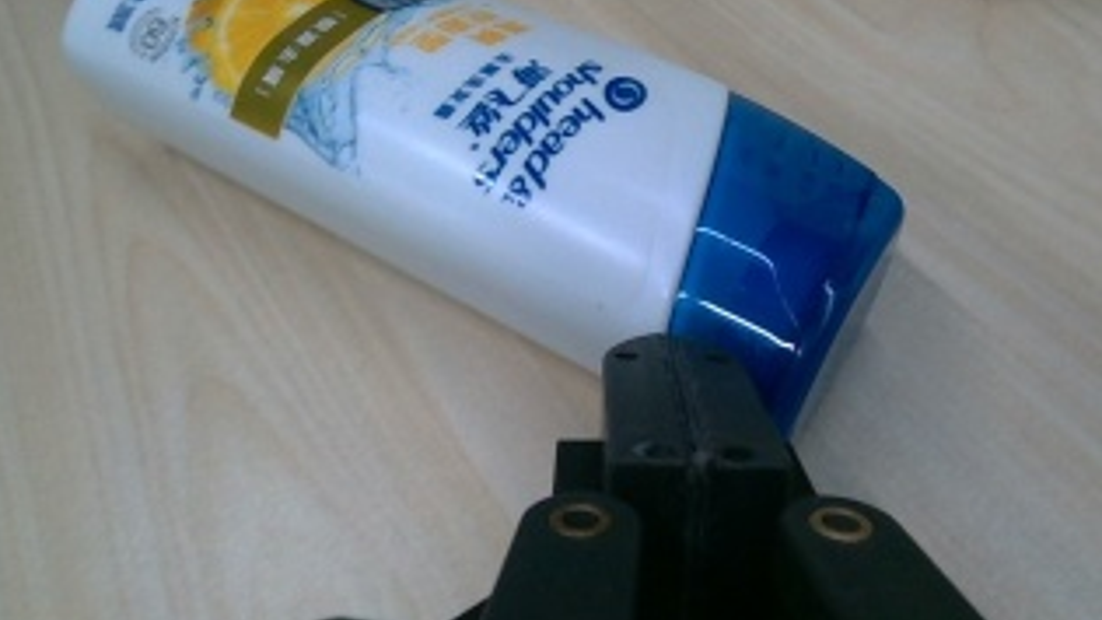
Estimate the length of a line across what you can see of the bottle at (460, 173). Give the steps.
True size ≈ 5.2 cm
Endpoints: (410, 276), (538, 19)
Size in pixels = sqrt((538 - 410)^2 + (276 - 19)^2) = 287 px
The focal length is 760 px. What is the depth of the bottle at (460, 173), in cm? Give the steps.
Distance from the camera = focal length * true size / size in pixels = 760 * 5.2 / 287 = 13.8 cm
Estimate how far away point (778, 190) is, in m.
0.114
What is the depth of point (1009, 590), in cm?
11.1
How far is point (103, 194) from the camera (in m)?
0.178
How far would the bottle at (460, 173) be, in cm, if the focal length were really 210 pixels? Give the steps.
Distance from the camera = focal length * true size / size in pixels = 210 * 5.2 / 287 = 3.8 cm
